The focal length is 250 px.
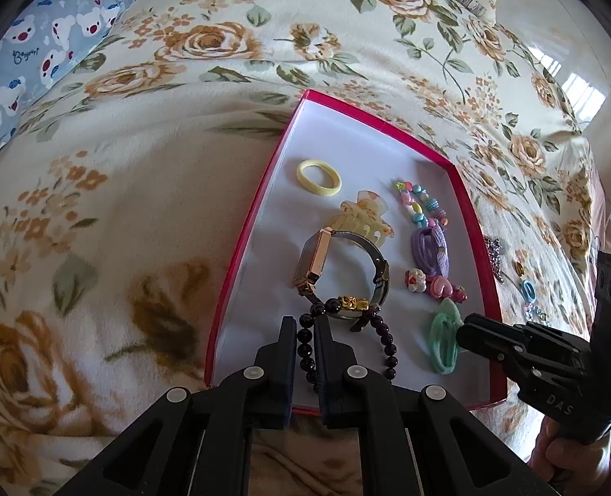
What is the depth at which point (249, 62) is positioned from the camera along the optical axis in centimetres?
31.8

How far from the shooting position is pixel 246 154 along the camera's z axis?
196 millimetres

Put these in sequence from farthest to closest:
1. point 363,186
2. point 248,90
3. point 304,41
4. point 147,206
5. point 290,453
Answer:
point 304,41, point 248,90, point 363,186, point 147,206, point 290,453

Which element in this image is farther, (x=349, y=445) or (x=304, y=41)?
(x=304, y=41)

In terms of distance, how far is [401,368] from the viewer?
14.2 centimetres

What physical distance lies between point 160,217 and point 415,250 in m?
0.198

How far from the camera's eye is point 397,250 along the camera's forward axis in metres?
0.196

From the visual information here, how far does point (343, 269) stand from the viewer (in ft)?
0.549

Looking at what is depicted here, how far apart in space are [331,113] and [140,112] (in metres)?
0.220

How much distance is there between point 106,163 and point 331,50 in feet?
1.413

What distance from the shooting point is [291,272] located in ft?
0.501

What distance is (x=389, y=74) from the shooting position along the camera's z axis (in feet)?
1.380

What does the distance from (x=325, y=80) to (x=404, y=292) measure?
38.6cm

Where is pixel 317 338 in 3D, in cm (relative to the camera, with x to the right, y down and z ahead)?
(0.5, 3.7, 10.0)

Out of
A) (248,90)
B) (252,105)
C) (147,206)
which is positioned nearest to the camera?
(147,206)

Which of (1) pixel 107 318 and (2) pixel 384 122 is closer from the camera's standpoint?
(1) pixel 107 318

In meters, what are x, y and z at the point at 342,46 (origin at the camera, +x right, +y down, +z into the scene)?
(0.070, -0.387, 0.368)

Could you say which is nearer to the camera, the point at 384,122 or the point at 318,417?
the point at 318,417

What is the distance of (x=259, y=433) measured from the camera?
116mm

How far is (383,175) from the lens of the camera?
0.246 m

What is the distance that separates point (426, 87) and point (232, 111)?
45.5cm

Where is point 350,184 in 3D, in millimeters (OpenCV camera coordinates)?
(40, -57, 217)

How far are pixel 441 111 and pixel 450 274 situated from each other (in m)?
0.452
